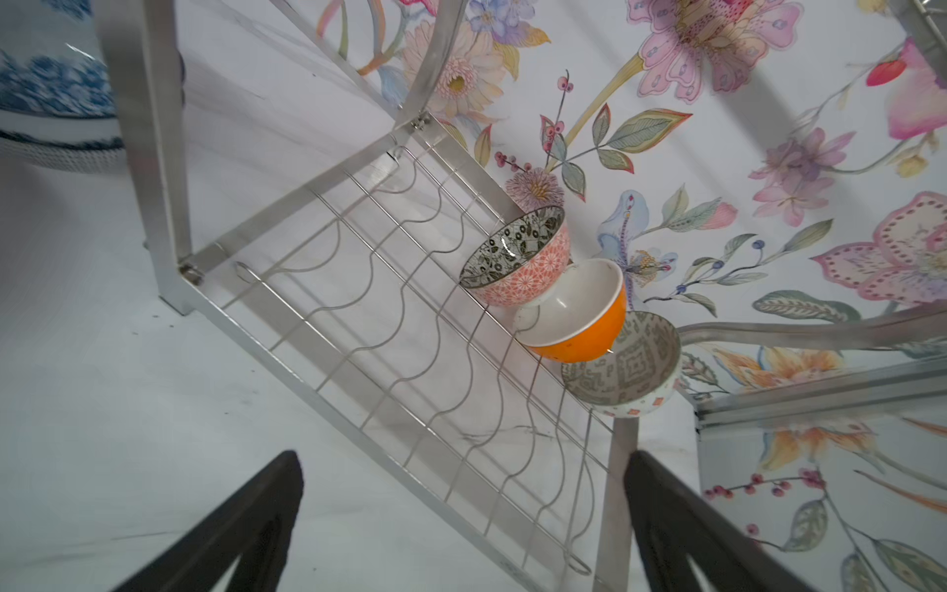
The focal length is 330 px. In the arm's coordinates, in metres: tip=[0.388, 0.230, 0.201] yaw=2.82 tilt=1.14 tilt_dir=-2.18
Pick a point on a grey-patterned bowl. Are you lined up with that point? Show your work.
Grey-patterned bowl: at (624, 363)
Where the gripper would land if it went straight down: (320, 501)
Error right in the picture ~ 0.287 m
Error up in the picture ~ 0.130 m
Picture right, in the arm's axes = (cos(yaw), sin(yaw)) = (cos(2.82), sin(2.82)) = (-0.949, 0.316)
Picture up, in the arm's axes = (-sin(yaw), cos(yaw)) = (-0.316, -0.949)
Move = error right * picture right + error up * picture up = 0.287 * (-0.949, 0.316) + 0.130 * (-0.316, -0.949) = (-0.313, -0.033) m
Goal = tip + move = (0.388, 0.230) + (-0.313, -0.033) = (0.075, 0.197) m
Length of the move = sqrt((-0.313)**2 + (-0.033)**2) = 0.315 m
Lined up (within 0.02 m)? 0.315 >= 0.02, so no
